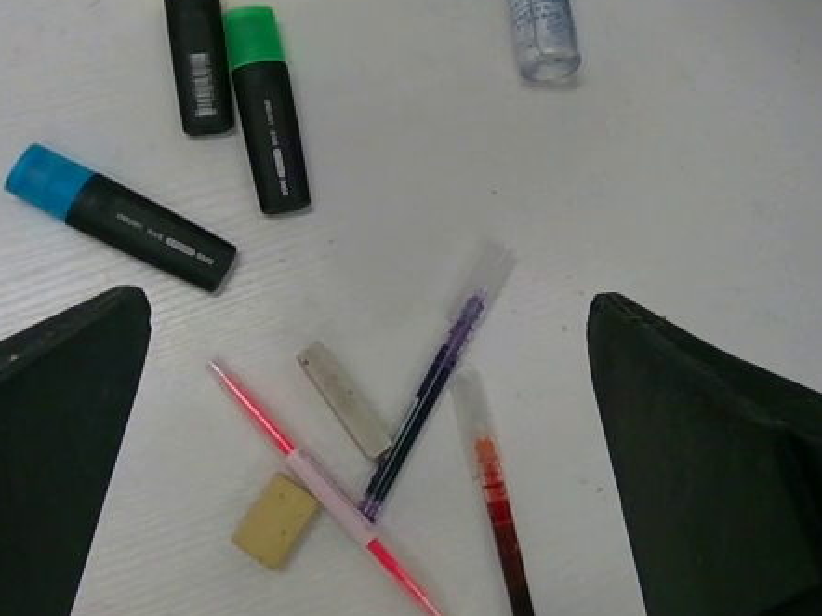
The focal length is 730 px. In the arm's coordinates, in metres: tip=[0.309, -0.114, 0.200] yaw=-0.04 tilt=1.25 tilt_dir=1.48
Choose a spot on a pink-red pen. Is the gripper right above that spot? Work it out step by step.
Pink-red pen: at (300, 462)
Spot straight below the gripper: (323, 400)
Gap right in the picture ≈ -0.008 m
Gap up in the picture ≈ -0.024 m
Picture right, in the arm's axes = (cos(yaw), sin(yaw)) = (cos(-0.04), sin(-0.04)) = (0.999, -0.040)
Picture up, in the arm's axes = (-sin(yaw), cos(yaw)) = (0.040, 0.999)
Move = gap right * picture right + gap up * picture up = -0.008 * (0.999, -0.040) + (-0.024) * (0.040, 0.999) = (-0.009, -0.024) m
Goal = tip + move = (0.309, -0.114) + (-0.009, -0.024) = (0.300, -0.138) m
Length of the move = sqrt((-0.009)^2 + (-0.024)^2) = 0.026 m
Lined up (within 0.02 m)? 0.026 >= 0.02, so no
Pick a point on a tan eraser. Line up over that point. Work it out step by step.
Tan eraser: at (268, 535)
Spot straight below the gripper: (323, 400)
Gap right in the picture ≈ -0.020 m
Gap up in the picture ≈ -0.053 m
Picture right, in the arm's axes = (cos(yaw), sin(yaw)) = (cos(-0.04), sin(-0.04)) = (0.999, -0.040)
Picture up, in the arm's axes = (-sin(yaw), cos(yaw)) = (0.040, 0.999)
Move = gap right * picture right + gap up * picture up = -0.020 * (0.999, -0.040) + (-0.053) * (0.040, 0.999) = (-0.022, -0.052) m
Goal = tip + move = (0.309, -0.114) + (-0.022, -0.052) = (0.287, -0.166) m
Length of the move = sqrt((-0.022)^2 + (-0.052)^2) = 0.056 m
Lined up before moving (within 0.02 m)? 0.056 >= 0.02, so no
